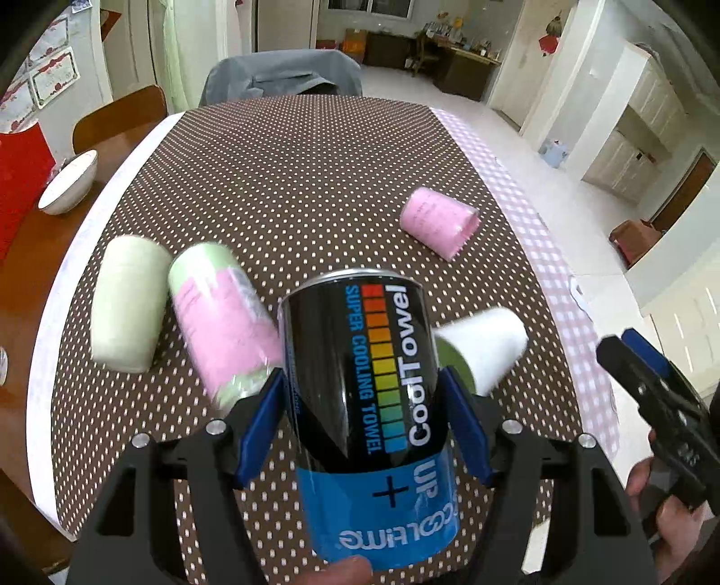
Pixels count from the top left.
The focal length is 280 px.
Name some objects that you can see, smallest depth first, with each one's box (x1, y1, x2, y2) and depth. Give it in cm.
- pink and green bottle: [168, 243, 282, 416], 15.9 cm
- white cup: [433, 307, 528, 396], 17.8 cm
- pink cup: [400, 187, 480, 261], 26.0 cm

